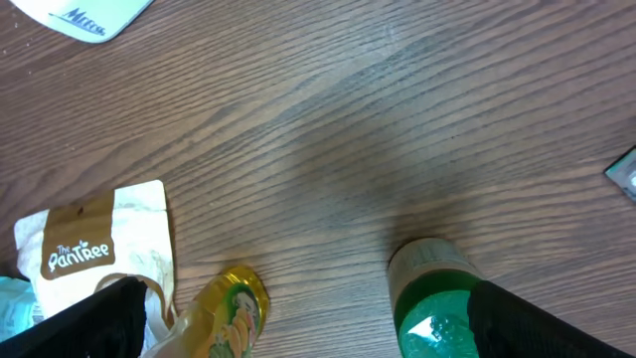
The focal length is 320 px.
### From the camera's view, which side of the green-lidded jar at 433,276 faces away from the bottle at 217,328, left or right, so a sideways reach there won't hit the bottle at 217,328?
Right.

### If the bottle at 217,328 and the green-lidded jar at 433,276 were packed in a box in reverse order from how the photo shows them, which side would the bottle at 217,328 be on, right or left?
Right.

